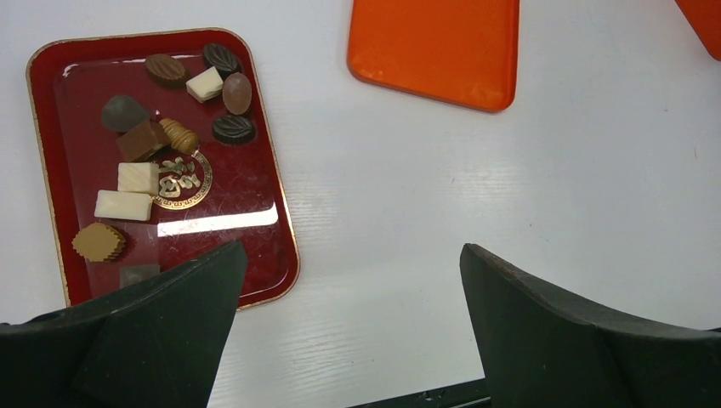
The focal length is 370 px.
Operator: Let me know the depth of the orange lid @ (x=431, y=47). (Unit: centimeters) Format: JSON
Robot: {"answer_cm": 38.7}
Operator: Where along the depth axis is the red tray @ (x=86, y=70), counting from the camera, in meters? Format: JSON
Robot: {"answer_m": 0.304}
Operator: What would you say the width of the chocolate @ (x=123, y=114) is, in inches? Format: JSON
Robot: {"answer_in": 1.2}
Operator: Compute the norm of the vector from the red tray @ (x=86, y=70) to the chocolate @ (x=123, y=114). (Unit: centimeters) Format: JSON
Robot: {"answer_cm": 6.2}
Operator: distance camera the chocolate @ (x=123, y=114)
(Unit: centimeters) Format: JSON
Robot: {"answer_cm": 28.7}
